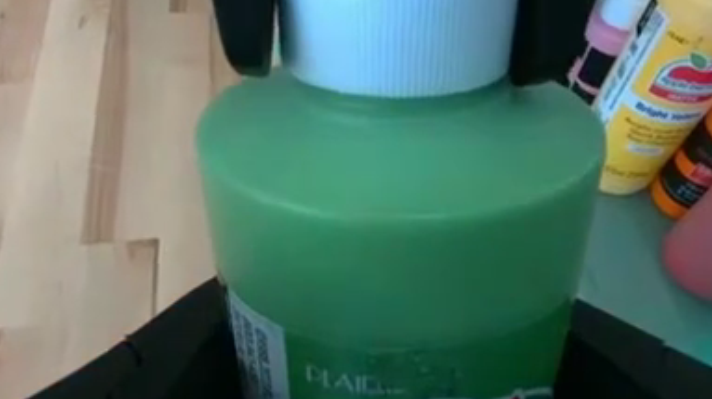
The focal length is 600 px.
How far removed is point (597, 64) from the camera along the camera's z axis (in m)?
0.329

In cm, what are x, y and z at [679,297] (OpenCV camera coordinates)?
(16.7, 5.1, 32.1)

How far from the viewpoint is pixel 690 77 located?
269 millimetres

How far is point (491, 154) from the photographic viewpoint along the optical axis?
60 mm

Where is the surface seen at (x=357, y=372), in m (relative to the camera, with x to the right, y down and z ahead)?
(0.000, 0.018, 0.065)

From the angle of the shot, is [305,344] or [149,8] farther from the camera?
[149,8]

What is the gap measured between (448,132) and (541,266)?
1.7 centimetres

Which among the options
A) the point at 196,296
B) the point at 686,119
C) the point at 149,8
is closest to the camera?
the point at 196,296

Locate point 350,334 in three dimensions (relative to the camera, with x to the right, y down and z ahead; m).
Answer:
(-0.001, 0.014, 0.063)

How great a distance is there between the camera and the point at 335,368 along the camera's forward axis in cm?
6.5

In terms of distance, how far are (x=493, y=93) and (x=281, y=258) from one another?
0.095 feet

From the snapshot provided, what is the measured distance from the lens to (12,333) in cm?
29.3

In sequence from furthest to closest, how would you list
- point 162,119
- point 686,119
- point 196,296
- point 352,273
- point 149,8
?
point 149,8, point 162,119, point 686,119, point 196,296, point 352,273

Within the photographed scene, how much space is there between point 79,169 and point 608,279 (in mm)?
304

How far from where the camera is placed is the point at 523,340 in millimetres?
67

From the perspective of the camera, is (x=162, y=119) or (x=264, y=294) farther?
(x=162, y=119)

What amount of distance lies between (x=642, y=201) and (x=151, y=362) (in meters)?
0.338

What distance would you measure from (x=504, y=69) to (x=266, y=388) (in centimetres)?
4.7

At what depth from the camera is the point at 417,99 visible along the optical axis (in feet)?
0.204

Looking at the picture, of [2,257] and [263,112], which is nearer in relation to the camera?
[263,112]

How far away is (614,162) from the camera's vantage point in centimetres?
32.8

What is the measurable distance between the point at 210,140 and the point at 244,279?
1.6cm

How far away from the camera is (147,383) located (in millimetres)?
64
